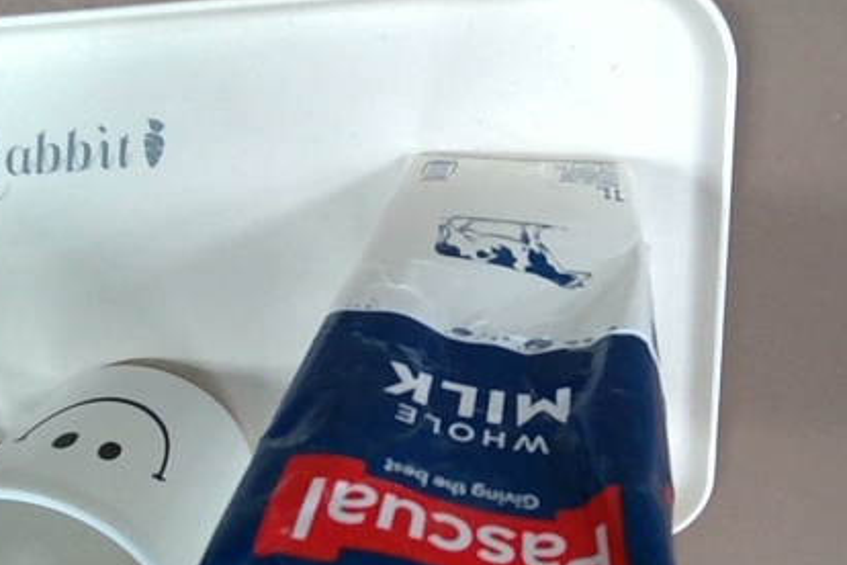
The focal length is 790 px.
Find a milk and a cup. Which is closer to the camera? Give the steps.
Milk: pixel (473, 508), depth: about 12.5 cm
Cup: pixel (46, 539), depth: about 29.7 cm
Depths: 12.5 < 29.7
Closer to the camera: milk
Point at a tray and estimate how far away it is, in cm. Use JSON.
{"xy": [248, 99], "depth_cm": 26.5}
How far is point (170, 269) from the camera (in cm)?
29.6
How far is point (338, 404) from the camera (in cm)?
14.1
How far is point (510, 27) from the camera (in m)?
0.248
